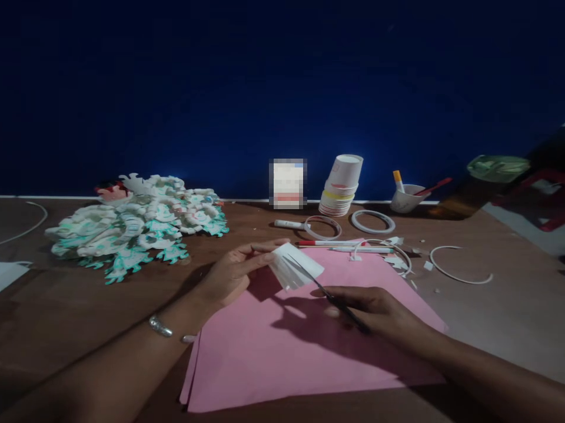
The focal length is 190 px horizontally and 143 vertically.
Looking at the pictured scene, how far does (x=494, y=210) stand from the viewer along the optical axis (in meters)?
1.56

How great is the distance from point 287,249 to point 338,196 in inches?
8.56

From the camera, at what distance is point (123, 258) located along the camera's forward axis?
0.33 meters

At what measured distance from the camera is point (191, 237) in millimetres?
409

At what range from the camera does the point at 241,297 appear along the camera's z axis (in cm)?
29.3

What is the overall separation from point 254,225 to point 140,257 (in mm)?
231

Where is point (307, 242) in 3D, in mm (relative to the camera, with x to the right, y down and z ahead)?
(51, 83, 383)

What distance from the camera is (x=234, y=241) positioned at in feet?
1.30

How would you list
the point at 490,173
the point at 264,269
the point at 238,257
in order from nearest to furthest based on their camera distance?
the point at 238,257 < the point at 264,269 < the point at 490,173

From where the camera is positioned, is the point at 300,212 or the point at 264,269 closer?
the point at 264,269

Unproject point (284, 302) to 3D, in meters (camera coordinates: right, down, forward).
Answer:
(0.003, 0.188, 0.289)

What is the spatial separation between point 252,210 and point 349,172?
0.26 meters

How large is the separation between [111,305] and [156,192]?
0.27 metres

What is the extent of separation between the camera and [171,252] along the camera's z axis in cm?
36.6

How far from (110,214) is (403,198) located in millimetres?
624

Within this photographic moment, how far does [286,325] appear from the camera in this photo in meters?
0.26

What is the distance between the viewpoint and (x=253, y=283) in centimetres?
31.2

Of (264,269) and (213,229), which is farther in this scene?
(213,229)

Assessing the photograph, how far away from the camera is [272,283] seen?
311 millimetres

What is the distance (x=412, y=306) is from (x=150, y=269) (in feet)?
1.46

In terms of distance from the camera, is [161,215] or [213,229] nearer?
[161,215]

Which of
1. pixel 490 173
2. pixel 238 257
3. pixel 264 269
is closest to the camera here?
pixel 238 257

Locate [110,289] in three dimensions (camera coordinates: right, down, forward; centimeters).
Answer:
(-28.7, 17.4, 30.5)
